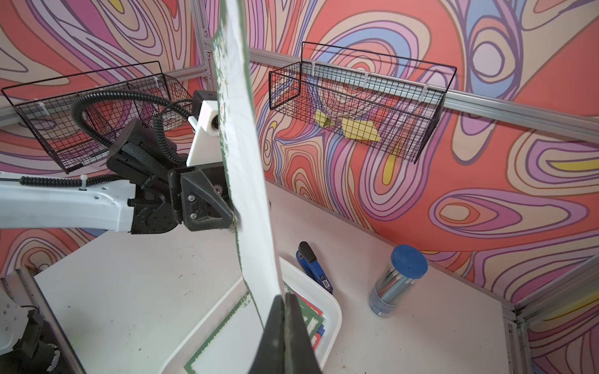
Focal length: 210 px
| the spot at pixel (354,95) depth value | 57.9 centimeters |
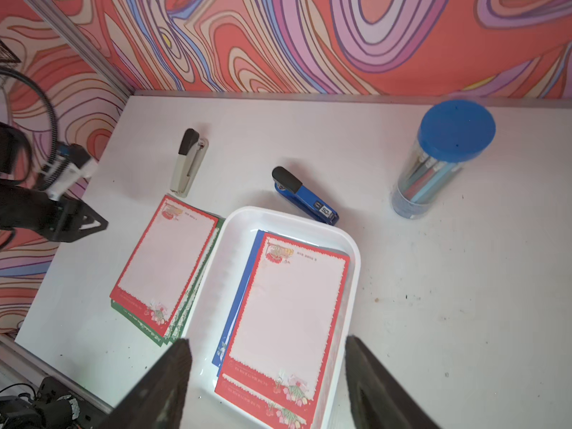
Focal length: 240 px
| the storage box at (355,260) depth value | 38.4 centimeters |
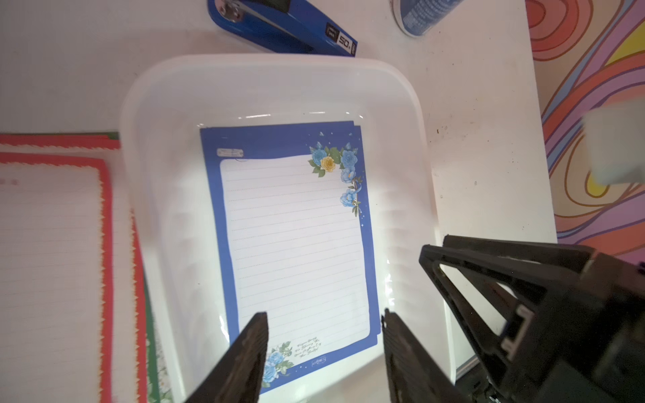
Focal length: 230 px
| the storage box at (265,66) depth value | 17.3 centimeters |
